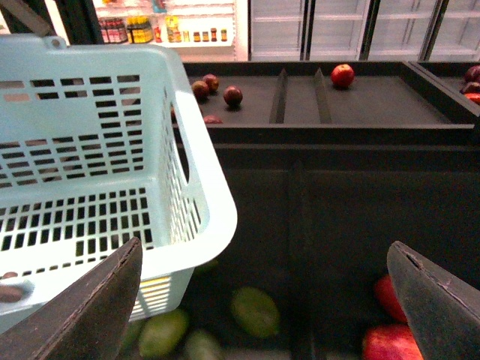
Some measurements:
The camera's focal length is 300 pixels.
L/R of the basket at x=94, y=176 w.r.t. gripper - Left.
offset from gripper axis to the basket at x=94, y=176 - 0.217 metres left, 0.133 metres down.
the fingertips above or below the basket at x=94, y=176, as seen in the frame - Below.
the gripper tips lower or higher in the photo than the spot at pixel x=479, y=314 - Higher.
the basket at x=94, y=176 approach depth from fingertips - 0.294 metres.
